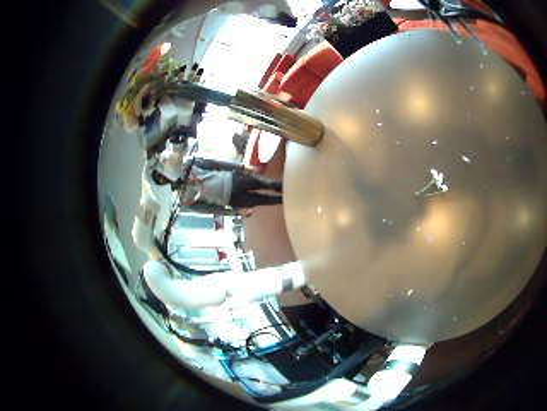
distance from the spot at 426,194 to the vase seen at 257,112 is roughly 40 cm
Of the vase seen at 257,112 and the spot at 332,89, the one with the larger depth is the spot at 332,89.
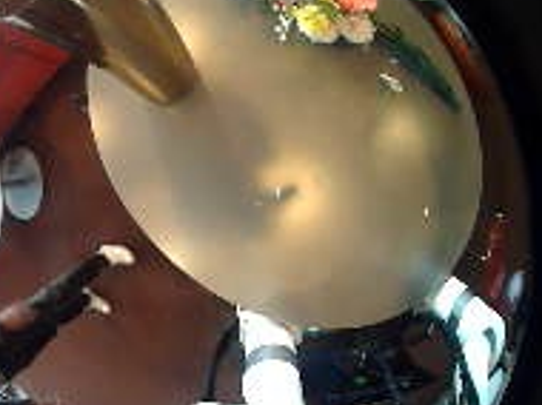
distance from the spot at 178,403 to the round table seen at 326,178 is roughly 209 cm
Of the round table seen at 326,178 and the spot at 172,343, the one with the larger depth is the spot at 172,343.
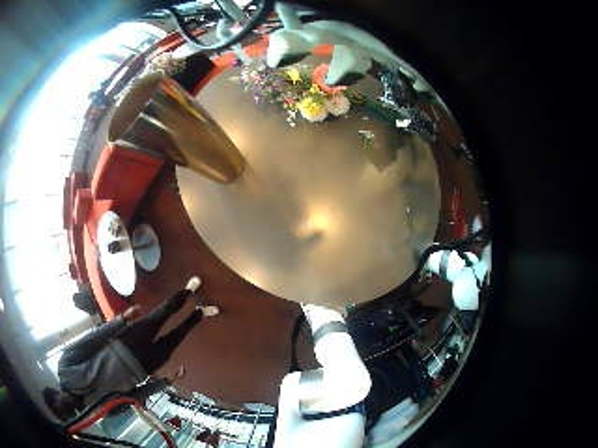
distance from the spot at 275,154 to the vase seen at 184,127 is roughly 24 cm
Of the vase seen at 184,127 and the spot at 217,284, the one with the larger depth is the spot at 217,284.
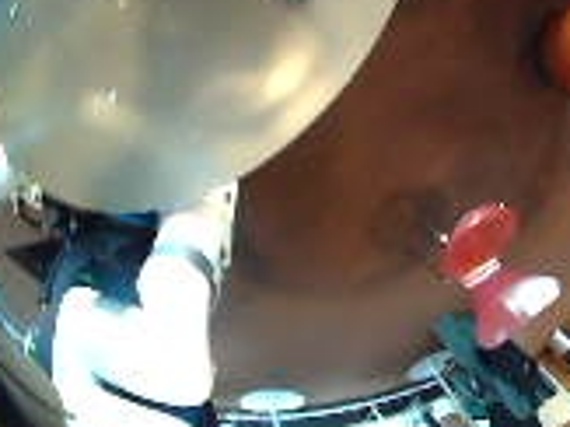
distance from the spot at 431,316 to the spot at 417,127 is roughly 170 cm
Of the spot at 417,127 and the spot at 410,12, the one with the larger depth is the spot at 417,127.
